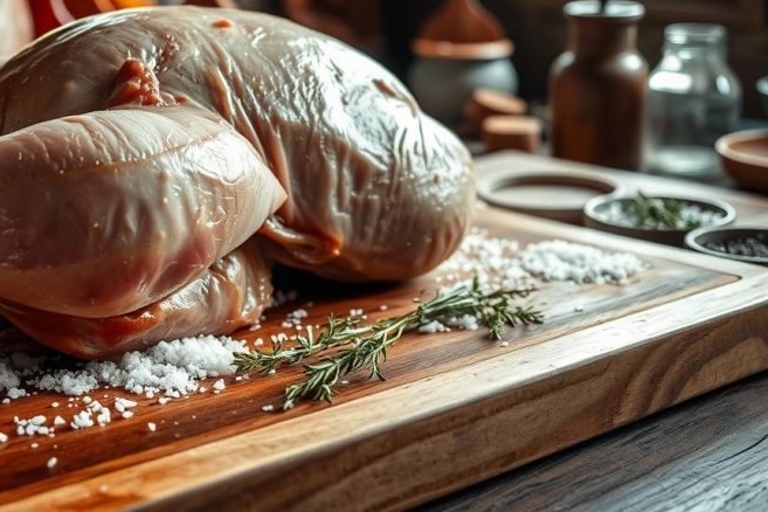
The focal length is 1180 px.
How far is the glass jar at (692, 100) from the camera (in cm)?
174.9
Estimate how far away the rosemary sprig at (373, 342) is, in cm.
95.9
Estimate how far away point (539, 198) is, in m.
1.516
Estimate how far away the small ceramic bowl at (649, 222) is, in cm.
132.8
